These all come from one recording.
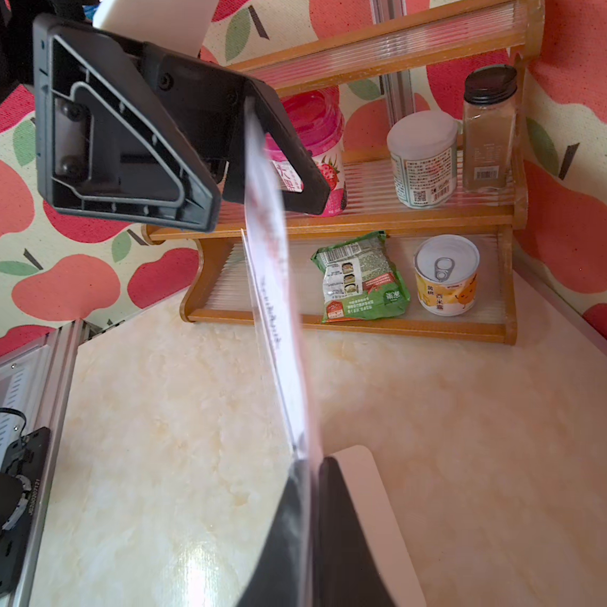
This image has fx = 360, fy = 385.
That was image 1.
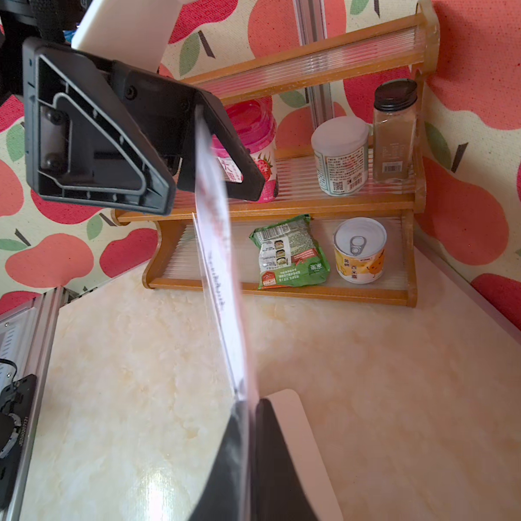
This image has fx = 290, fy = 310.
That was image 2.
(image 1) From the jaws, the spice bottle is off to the right as seen in the photo.
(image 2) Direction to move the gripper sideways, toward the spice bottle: right.
